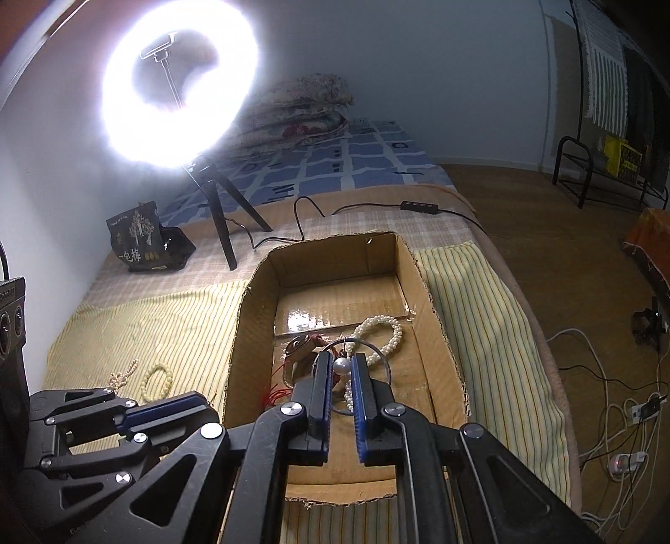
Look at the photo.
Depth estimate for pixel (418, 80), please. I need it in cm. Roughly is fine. 108 cm
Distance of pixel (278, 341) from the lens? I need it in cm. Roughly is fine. 28 cm
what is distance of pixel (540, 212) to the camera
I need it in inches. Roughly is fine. 38 in
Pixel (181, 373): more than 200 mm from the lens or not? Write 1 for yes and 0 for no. 1
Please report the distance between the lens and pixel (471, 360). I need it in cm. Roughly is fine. 23 cm
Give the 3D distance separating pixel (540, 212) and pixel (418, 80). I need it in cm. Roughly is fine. 101 cm
